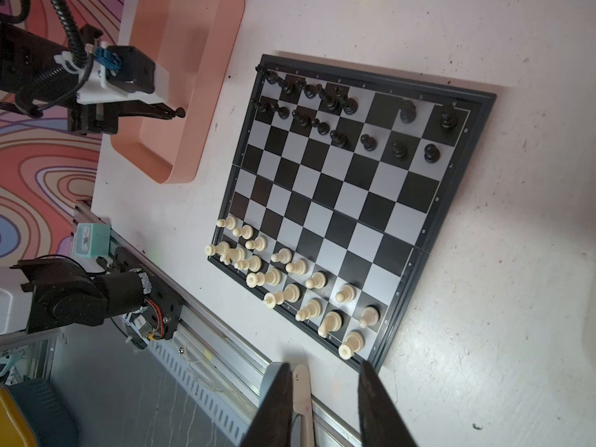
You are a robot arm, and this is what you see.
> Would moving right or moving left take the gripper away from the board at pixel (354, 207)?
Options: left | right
left
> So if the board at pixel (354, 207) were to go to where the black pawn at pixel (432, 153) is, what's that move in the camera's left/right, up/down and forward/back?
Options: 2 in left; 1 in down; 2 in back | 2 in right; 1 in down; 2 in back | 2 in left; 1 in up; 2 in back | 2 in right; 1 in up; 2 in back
2 in right; 1 in up; 2 in back
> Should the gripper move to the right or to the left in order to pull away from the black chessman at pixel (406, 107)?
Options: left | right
left
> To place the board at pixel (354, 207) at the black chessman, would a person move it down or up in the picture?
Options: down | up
up
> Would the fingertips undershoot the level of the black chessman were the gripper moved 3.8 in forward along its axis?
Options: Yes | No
Yes
